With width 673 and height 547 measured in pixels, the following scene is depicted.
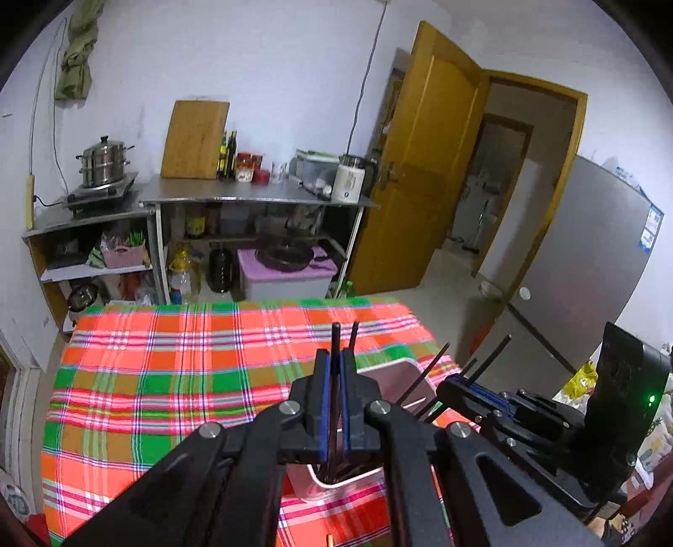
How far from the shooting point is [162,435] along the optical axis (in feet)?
0.770

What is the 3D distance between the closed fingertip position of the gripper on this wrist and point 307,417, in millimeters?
55

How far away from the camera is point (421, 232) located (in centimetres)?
181.1

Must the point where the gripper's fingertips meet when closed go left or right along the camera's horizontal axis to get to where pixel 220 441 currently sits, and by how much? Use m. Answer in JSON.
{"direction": "left", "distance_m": 0.032}

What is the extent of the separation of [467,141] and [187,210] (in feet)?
6.233

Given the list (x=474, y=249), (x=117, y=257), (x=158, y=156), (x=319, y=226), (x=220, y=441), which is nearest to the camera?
(x=220, y=441)

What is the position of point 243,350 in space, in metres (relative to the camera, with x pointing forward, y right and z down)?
(0.406, -0.148, 0.103)

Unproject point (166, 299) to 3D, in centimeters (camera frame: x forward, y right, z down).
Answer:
(108.9, -82.0, 5.0)

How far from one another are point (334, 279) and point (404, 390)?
1303 millimetres

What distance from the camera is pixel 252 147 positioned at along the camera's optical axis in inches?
49.62

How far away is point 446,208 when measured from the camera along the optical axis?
1800mm

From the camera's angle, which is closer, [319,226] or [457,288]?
[319,226]

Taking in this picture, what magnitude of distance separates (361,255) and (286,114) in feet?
3.263

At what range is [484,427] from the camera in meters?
0.123

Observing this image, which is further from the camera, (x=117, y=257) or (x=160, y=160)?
(x=160, y=160)

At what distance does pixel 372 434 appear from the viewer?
0.072 metres

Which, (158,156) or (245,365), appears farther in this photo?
(158,156)

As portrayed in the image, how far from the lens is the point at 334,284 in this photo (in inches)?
62.41

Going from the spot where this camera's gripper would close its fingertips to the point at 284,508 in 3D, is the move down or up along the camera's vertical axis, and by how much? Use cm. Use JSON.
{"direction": "down", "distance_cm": 21.7}

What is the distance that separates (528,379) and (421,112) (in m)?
1.516

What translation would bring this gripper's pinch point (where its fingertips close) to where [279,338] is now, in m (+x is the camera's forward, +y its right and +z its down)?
(0.318, -0.095, 0.053)

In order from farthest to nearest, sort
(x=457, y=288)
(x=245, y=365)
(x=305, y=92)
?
1. (x=457, y=288)
2. (x=305, y=92)
3. (x=245, y=365)

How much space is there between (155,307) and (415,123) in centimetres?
152.6

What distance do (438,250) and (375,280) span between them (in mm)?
1807

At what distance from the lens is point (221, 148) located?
1142 millimetres

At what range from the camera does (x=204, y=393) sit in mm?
311

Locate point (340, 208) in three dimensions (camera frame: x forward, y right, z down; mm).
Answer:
(1600, 53, -518)
